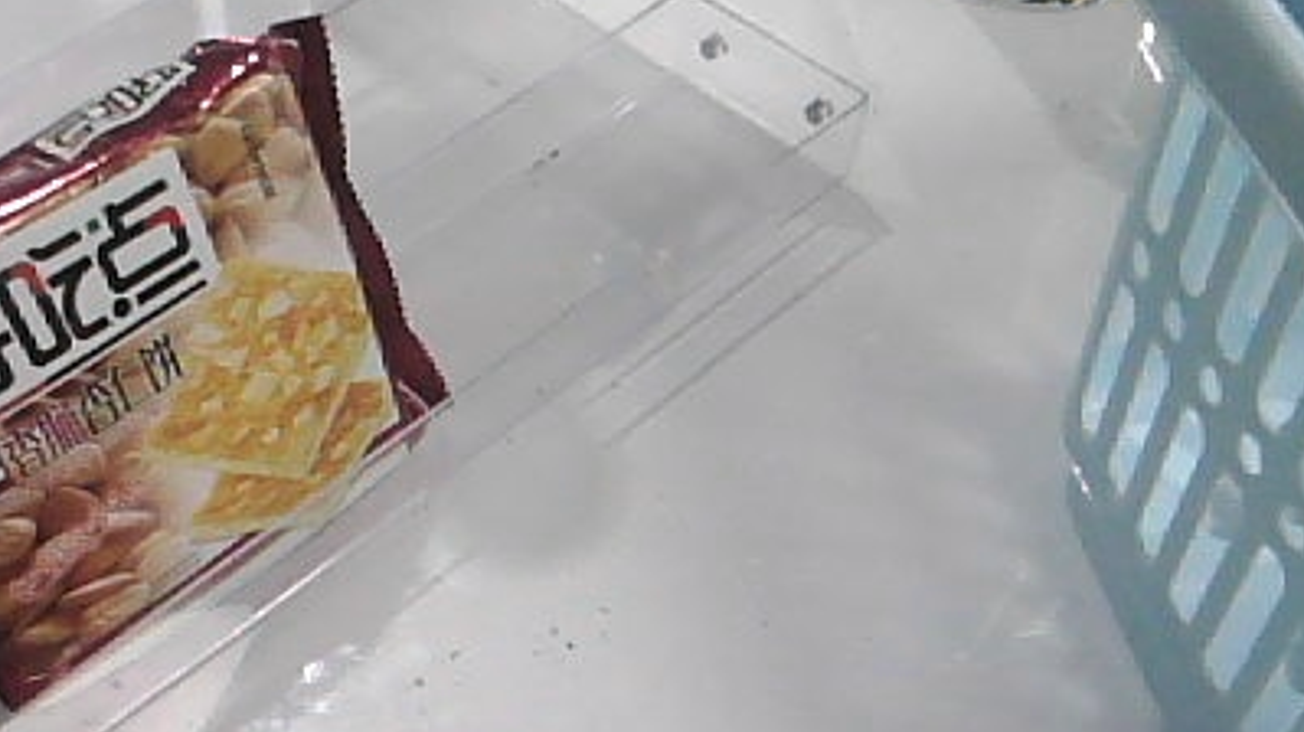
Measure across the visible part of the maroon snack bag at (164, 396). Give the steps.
Real size ≈ 11.6 cm
Endpoints: (11, 151), (257, 545)
Size in the image = √((257 - 11)² + (545 - 151)²) = 464 px
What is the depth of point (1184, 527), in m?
0.38
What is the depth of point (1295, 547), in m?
0.33
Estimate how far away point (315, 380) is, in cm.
40.5
